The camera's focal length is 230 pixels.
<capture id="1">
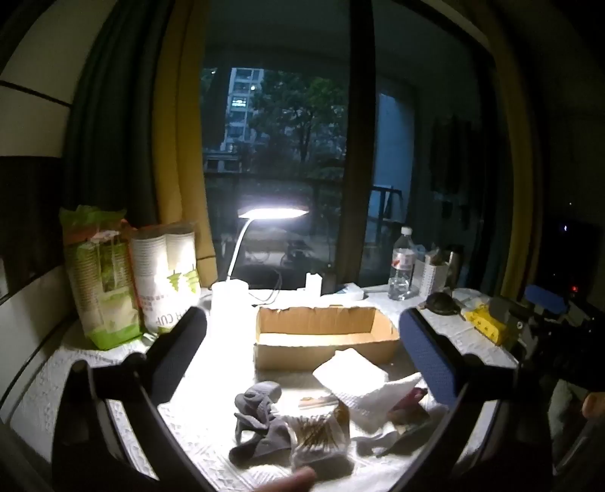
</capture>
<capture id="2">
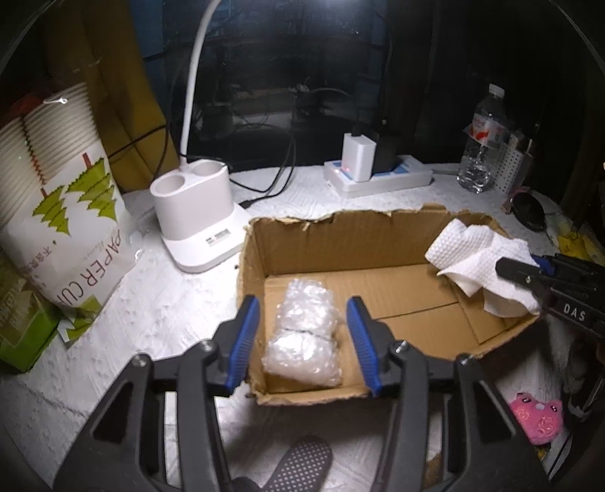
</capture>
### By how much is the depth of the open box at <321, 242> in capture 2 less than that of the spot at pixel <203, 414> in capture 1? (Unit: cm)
4.7 cm

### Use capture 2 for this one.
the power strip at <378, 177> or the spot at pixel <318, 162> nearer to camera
The power strip at <378, 177>

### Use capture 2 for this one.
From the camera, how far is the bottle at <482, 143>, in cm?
29.1 cm

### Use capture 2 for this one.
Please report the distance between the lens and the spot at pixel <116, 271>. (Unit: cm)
18.2 cm

